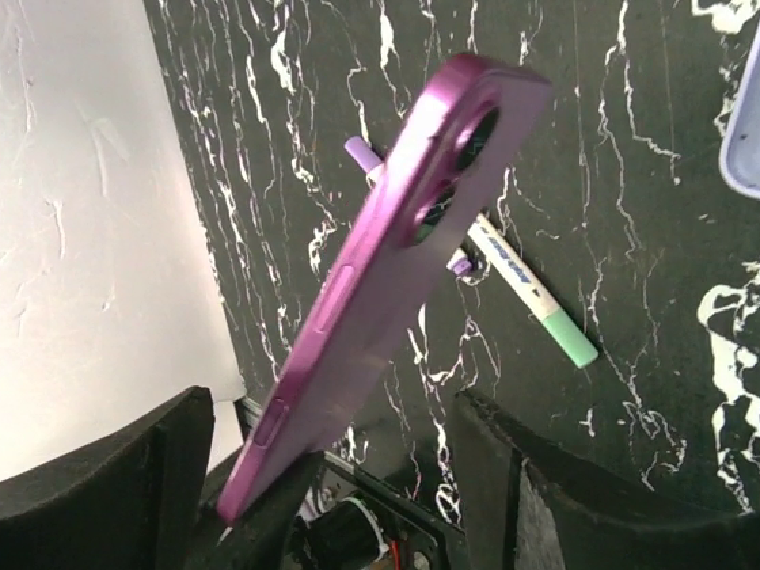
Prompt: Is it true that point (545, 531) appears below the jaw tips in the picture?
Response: Yes

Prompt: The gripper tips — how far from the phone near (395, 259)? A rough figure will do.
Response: Approx. 41 mm

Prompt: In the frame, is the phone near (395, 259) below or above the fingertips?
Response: Above

